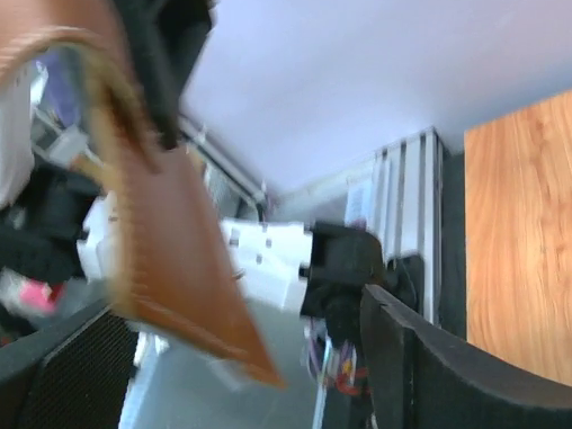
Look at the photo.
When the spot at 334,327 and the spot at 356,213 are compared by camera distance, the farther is the spot at 356,213.
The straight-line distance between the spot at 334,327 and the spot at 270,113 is 38.0 centimeters.
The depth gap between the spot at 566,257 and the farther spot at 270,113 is 25.7 centimeters.
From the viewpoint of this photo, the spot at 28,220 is 39.0 centimeters away.
